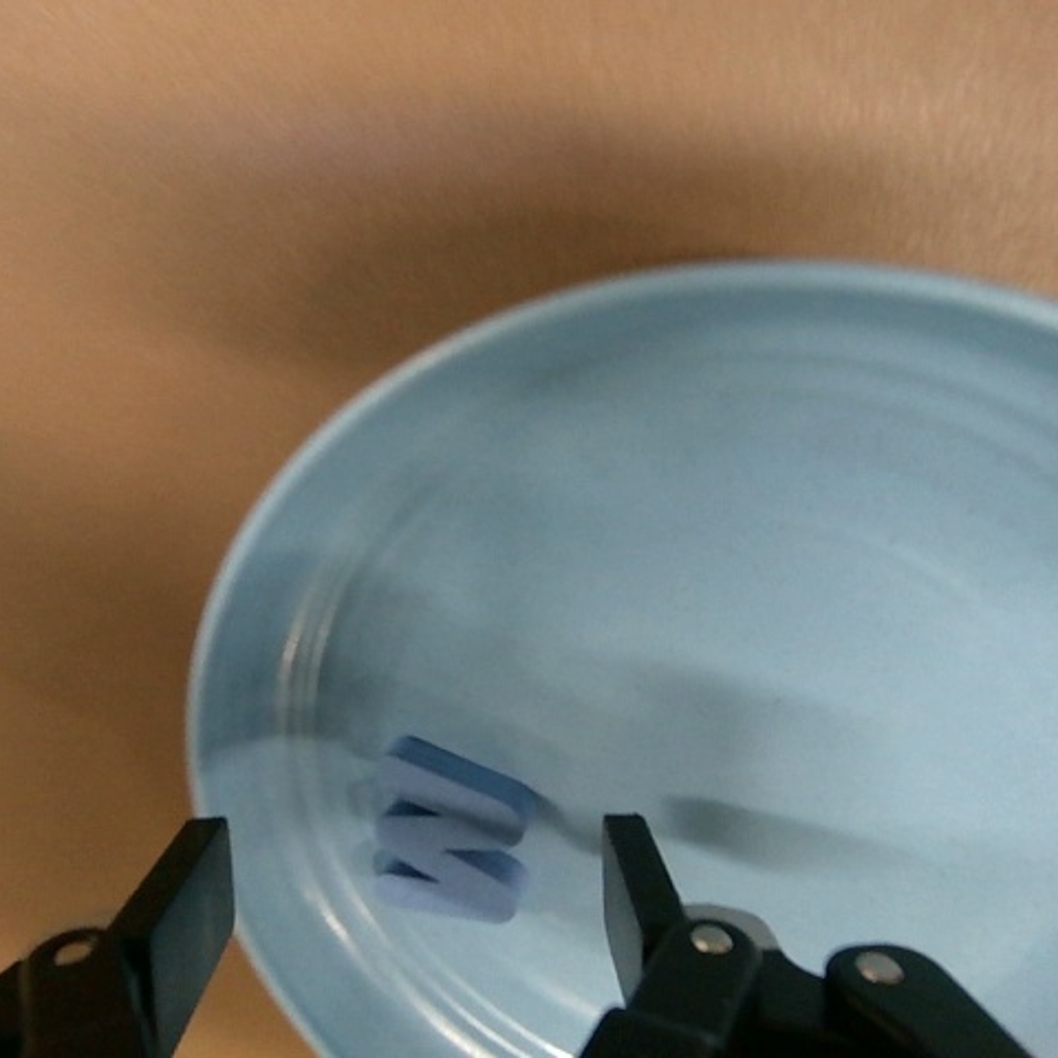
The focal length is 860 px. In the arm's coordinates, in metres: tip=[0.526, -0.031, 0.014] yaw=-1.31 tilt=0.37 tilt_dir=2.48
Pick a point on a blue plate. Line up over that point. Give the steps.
Blue plate: at (821, 574)
Going straight down, the gripper lands at: (428, 818)
Error right in the picture ~ 0.068 m
Error up in the picture ~ 0.057 m
Picture right, in the arm's axes = (cos(yaw), sin(yaw)) = (cos(-1.31), sin(-1.31)) = (0.258, -0.966)
Picture up, in the arm's axes = (-sin(yaw), cos(yaw)) = (0.966, 0.258)
Move = error right * picture right + error up * picture up = 0.068 * (0.258, -0.966) + 0.057 * (0.966, 0.258) = (0.073, -0.051) m
New position = tip + move = (0.526, -0.031) + (0.073, -0.051) = (0.599, -0.082) m
Distance to move = sqrt(0.073**2 + (-0.051)**2) = 0.089 m
Lined up to begin with (within 0.02 m)? 0.089 >= 0.02, so no
